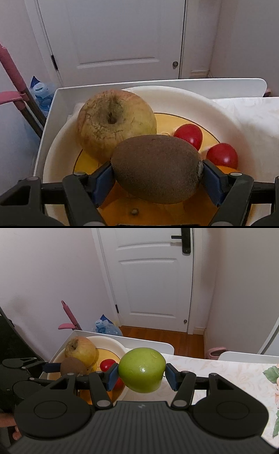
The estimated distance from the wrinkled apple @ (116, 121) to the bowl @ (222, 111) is 11.5cm.
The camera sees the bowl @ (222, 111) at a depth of 21.6cm.
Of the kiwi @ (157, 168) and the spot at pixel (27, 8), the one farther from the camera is the spot at pixel (27, 8).
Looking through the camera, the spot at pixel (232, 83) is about 25.1cm away.
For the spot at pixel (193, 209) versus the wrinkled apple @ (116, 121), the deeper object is the wrinkled apple @ (116, 121).
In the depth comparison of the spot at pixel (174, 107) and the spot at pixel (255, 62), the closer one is the spot at pixel (174, 107).
